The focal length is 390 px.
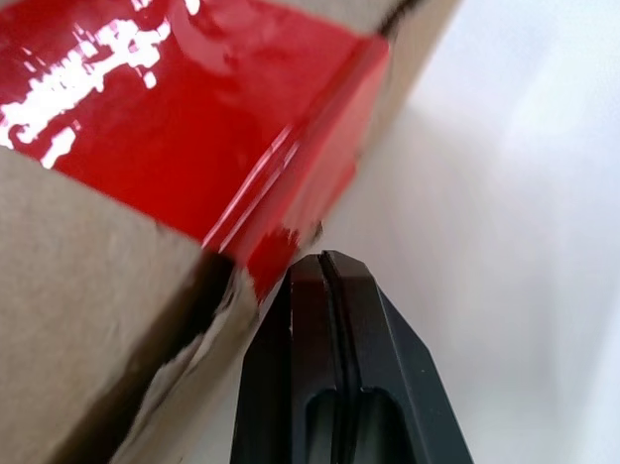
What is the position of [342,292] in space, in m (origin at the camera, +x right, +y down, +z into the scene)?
(0.006, 0.011, 0.071)

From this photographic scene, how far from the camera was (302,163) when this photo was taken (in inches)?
2.68

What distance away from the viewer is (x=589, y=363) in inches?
4.83

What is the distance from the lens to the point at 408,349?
0.215 feet

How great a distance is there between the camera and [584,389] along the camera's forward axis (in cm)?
11.9

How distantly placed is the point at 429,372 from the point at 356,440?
0.052ft

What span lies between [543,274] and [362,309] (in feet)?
0.320

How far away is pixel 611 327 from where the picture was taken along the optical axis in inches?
5.05

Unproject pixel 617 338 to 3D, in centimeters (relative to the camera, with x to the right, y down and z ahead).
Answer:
(10.0, 3.5, 12.7)

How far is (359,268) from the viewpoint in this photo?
0.074m

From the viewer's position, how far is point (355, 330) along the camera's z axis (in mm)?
65

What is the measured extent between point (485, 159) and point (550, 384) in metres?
0.083

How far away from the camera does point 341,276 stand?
0.237 feet
